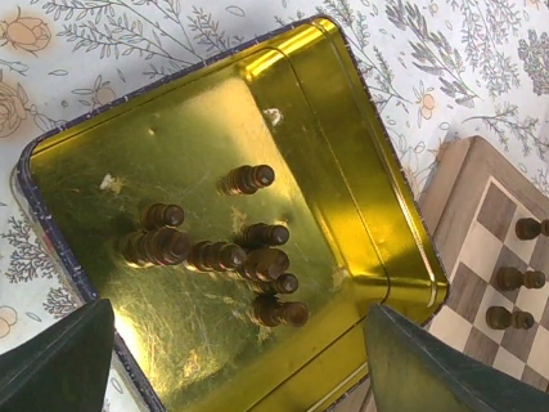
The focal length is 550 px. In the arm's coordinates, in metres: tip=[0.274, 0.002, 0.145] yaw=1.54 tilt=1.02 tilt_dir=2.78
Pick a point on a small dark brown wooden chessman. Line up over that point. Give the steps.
Small dark brown wooden chessman: pixel (532, 228)
Going straight down, the gripper lands at: (114, 298)
Gap right in the image ~ 0.272 m
Gap up in the image ~ 0.045 m
Image right, in the arm's axes = (cos(yaw), sin(yaw)) = (cos(1.54), sin(1.54)) = (0.031, 1.000)
Image up, in the arm's axes = (-sin(yaw), cos(yaw)) = (-1.000, 0.031)
Move = gap right * image right + gap up * image up = 0.272 * (0.031, 1.000) + 0.045 * (-1.000, 0.031) = (-0.037, 0.273) m
Goal = tip + move = (0.274, 0.002) + (-0.037, 0.273) = (0.237, 0.275) m
Length of the move = sqrt((-0.037)**2 + 0.273**2) = 0.275 m
Lined up to begin with (within 0.02 m)? 0.275 >= 0.02, so no
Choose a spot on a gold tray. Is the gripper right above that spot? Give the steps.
Gold tray: pixel (237, 380)
Going straight down, the gripper lands at: (114, 298)
Gap right in the image ~ 0.066 m
Gap up in the image ~ -0.044 m
Image right, in the arm's axes = (cos(yaw), sin(yaw)) = (cos(1.54), sin(1.54)) = (0.031, 1.000)
Image up, in the arm's axes = (-sin(yaw), cos(yaw)) = (-1.000, 0.031)
Move = gap right * image right + gap up * image up = 0.066 * (0.031, 1.000) + (-0.044) * (-1.000, 0.031) = (0.046, 0.065) m
Goal = tip + move = (0.274, 0.002) + (0.046, 0.065) = (0.320, 0.067) m
Length of the move = sqrt(0.046**2 + 0.065**2) = 0.080 m
Lined up (within 0.02 m)? 0.080 >= 0.02, so no
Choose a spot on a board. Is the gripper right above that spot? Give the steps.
Board: pixel (480, 196)
Going straight down, the gripper lands at: (114, 298)
Gap right in the image ~ 0.233 m
Gap up in the image ~ 0.065 m
Image right, in the arm's axes = (cos(yaw), sin(yaw)) = (cos(1.54), sin(1.54)) = (0.031, 1.000)
Image up, in the arm's axes = (-sin(yaw), cos(yaw)) = (-1.000, 0.031)
Move = gap right * image right + gap up * image up = 0.233 * (0.031, 1.000) + 0.065 * (-1.000, 0.031) = (-0.058, 0.235) m
Goal = tip + move = (0.274, 0.002) + (-0.058, 0.235) = (0.216, 0.237) m
Length of the move = sqrt((-0.058)**2 + 0.235**2) = 0.242 m
Lined up (within 0.02 m)? 0.242 >= 0.02, so no
